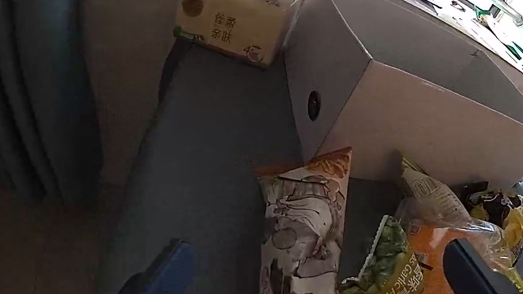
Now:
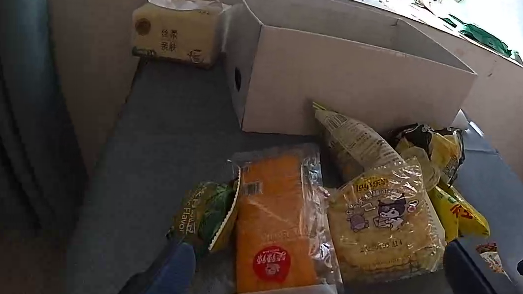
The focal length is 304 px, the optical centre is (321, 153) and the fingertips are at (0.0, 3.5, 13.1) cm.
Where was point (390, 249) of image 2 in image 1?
out of view
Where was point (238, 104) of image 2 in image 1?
[307, 131]
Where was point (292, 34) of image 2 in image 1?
[400, 75]
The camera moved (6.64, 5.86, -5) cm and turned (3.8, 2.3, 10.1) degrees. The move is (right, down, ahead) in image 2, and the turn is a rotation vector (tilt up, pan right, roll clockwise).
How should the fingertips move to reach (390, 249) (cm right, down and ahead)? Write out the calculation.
Same point in image 1: out of view, so can't triangulate
Estimated depth ≈ 19.3 cm
Right of the camera ≈ 4.7 cm
Down from the camera ≈ 6.5 cm
Offset = (right, down, depth) - fingertips = (4.7, 6.5, 19.3) - (0.0, 3.5, 13.1) = (4.7, 3.0, 6.2) cm
Would the fingertips close on that exact spot? no
